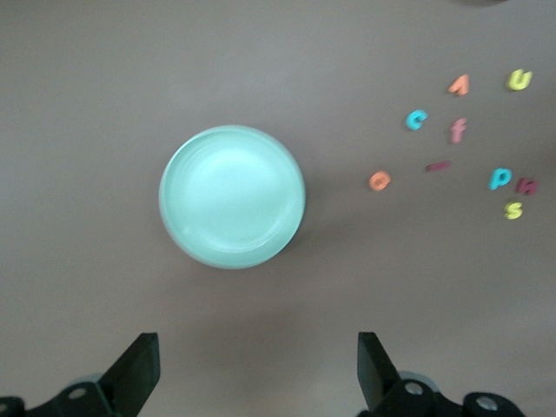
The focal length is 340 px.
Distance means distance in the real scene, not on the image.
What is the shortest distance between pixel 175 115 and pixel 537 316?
25.86 inches

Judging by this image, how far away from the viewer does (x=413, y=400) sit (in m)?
0.098

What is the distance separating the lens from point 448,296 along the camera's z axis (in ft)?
1.775

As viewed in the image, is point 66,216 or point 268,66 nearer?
point 268,66

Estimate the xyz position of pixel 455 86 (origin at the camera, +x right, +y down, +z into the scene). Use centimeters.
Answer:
(24.2, -17.4, 46.1)

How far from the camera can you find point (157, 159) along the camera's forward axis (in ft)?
1.548

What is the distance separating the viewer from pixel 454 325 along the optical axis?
0.553 m

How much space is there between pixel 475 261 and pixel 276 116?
15.10 inches

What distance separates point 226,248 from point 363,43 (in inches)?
13.45

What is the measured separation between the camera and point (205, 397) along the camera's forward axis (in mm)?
563

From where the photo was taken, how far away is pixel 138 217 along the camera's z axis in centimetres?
48.9

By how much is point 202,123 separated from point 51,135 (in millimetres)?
208

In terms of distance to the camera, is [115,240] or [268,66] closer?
[268,66]

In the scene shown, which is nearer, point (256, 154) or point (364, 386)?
point (364, 386)

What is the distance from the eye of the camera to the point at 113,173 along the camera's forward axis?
1.553ft

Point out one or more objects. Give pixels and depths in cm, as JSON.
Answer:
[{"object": "green plate", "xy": [232, 195], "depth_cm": 48.1}]

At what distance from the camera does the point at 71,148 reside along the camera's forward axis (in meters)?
0.463

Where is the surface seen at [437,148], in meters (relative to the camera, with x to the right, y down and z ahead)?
(0.227, -0.092, 0.486)
